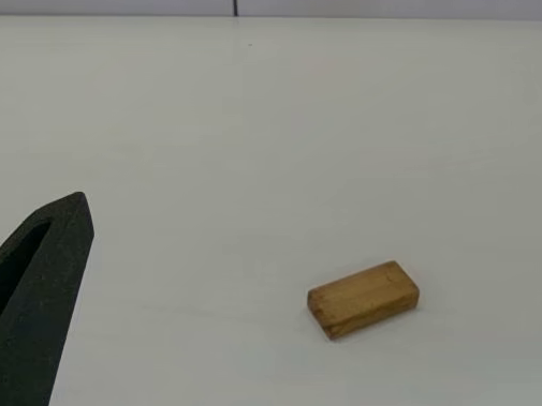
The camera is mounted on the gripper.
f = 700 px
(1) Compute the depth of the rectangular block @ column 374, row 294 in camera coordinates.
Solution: roughly 40.3 cm
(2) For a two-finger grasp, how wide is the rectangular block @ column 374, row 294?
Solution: roughly 3.1 cm
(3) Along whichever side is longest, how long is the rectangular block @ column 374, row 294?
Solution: roughly 6.2 cm
